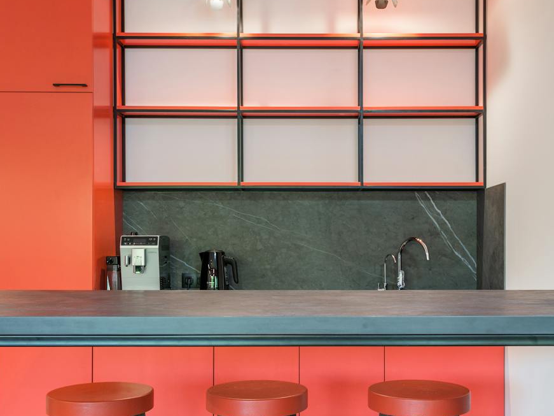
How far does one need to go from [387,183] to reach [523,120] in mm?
898

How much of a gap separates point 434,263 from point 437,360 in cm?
75

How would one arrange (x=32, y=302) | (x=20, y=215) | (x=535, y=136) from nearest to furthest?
(x=32, y=302) < (x=535, y=136) < (x=20, y=215)

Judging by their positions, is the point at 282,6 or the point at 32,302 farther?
the point at 282,6

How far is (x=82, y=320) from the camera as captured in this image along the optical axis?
1292mm

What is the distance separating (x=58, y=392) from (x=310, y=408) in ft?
4.60

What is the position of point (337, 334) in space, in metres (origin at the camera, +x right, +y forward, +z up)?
(0.13, 1.29, -0.27)

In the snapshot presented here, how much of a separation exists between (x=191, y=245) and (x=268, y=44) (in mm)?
1291

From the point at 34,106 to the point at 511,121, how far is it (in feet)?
8.15

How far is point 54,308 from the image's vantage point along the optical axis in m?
1.52

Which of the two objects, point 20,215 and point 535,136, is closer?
point 535,136

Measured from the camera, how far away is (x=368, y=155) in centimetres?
376

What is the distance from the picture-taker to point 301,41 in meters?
3.68

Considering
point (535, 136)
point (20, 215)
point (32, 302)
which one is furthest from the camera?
point (20, 215)

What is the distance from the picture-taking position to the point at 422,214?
3762 millimetres

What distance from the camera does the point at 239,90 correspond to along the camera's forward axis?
3.71m

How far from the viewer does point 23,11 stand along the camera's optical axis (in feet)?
11.0

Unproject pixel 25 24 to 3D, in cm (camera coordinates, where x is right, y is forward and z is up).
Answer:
(-132, 337, 96)

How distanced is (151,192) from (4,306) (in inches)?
90.3

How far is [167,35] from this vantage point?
363 centimetres

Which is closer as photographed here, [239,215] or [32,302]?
[32,302]

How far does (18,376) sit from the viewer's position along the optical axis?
10.4ft

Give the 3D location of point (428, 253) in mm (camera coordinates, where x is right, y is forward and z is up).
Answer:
(920, 3679, -282)
